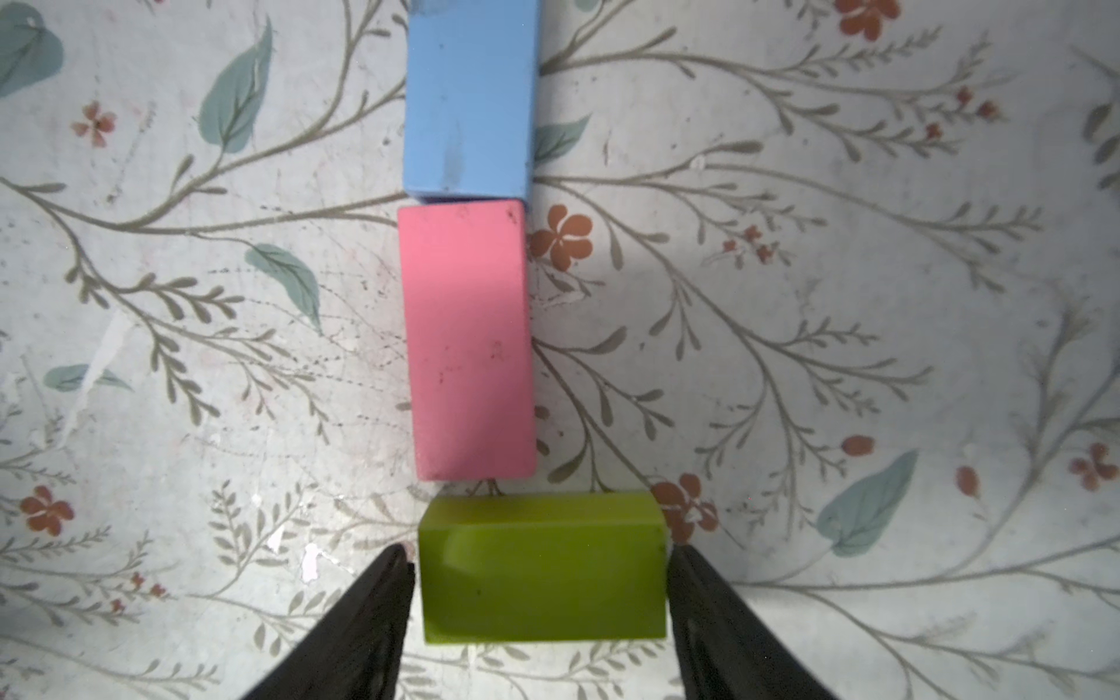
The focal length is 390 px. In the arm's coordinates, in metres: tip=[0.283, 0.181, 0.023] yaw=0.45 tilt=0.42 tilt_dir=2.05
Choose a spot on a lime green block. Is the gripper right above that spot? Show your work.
Lime green block: pixel (542, 569)
Spot straight below the gripper: (545, 567)
Offset right in the picture: about -0.001 m
Offset up in the picture: about 0.000 m
Picture right, in the arm's axes = (cos(yaw), sin(yaw)) = (cos(0.45), sin(0.45)) = (0.900, 0.435)
Picture up, in the arm's axes = (-sin(yaw), cos(yaw)) = (-0.435, 0.900)
Move = offset right * picture right + offset up * picture up = -0.001 * (0.900, 0.435) + 0.000 * (-0.435, 0.900) = (-0.001, 0.000) m
Goal = tip + move = (0.283, 0.181) + (-0.001, 0.000) = (0.282, 0.181) m
Distance to move = sqrt((-0.001)^2 + 0.000^2) = 0.001 m
Lined up (within 0.02 m)? 0.001 < 0.02, so yes
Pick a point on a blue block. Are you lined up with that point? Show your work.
Blue block: pixel (469, 97)
Spot straight below the gripper: (545, 567)
Offset right in the picture: about -0.017 m
Offset up in the picture: about 0.101 m
Picture right, in the arm's axes = (cos(yaw), sin(yaw)) = (cos(0.45), sin(0.45)) = (0.900, 0.435)
Picture up, in the arm's axes = (-sin(yaw), cos(yaw)) = (-0.435, 0.900)
Move = offset right * picture right + offset up * picture up = -0.017 * (0.900, 0.435) + 0.101 * (-0.435, 0.900) = (-0.059, 0.084) m
Goal = tip + move = (0.283, 0.181) + (-0.059, 0.084) = (0.224, 0.265) m
Distance to move = sqrt((-0.059)^2 + 0.084^2) = 0.103 m
Lined up (within 0.02 m)? 0.103 >= 0.02, so no
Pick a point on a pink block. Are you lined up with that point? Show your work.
Pink block: pixel (466, 340)
Spot straight below the gripper: (545, 567)
Offset right in the picture: about -0.019 m
Offset up in the picture: about 0.051 m
Picture right, in the arm's axes = (cos(yaw), sin(yaw)) = (cos(0.45), sin(0.45)) = (0.900, 0.435)
Picture up, in the arm's axes = (-sin(yaw), cos(yaw)) = (-0.435, 0.900)
Move = offset right * picture right + offset up * picture up = -0.019 * (0.900, 0.435) + 0.051 * (-0.435, 0.900) = (-0.039, 0.038) m
Goal = tip + move = (0.283, 0.181) + (-0.039, 0.038) = (0.244, 0.219) m
Distance to move = sqrt((-0.039)^2 + 0.038^2) = 0.054 m
Lined up (within 0.02 m)? 0.054 >= 0.02, so no
